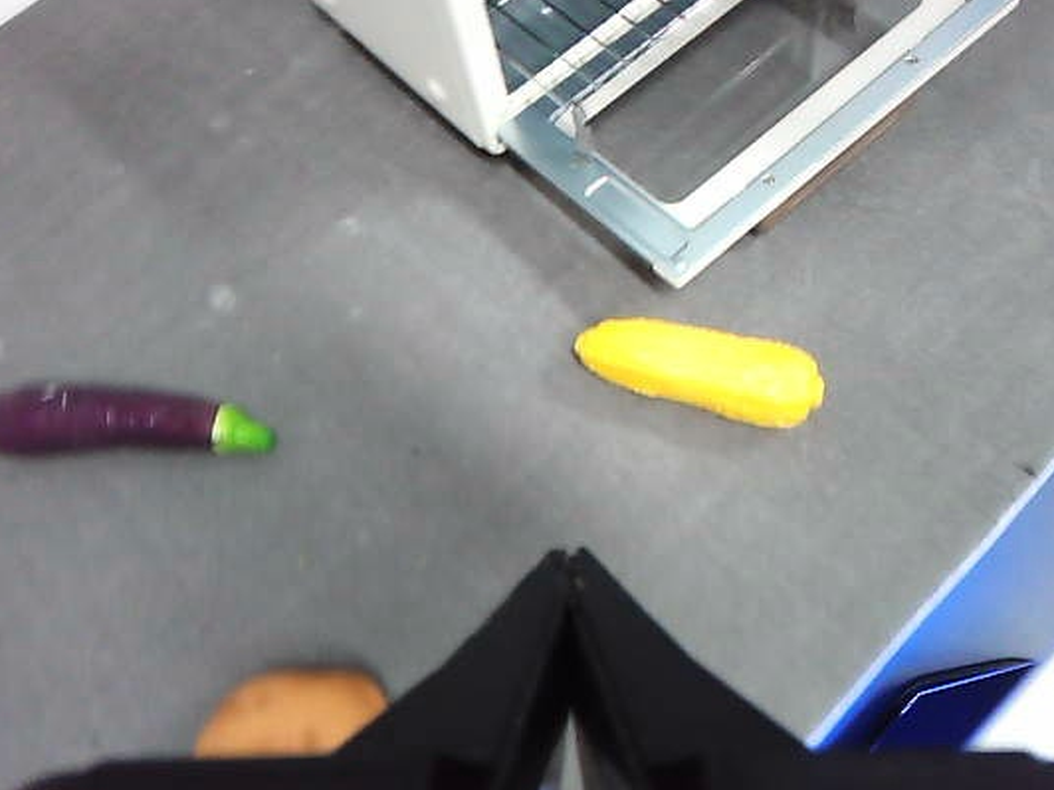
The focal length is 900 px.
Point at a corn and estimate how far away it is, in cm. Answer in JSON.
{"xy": [753, 381], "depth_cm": 46.0}
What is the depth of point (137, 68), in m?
0.668
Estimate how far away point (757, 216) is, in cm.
49.6
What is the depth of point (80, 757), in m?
0.461
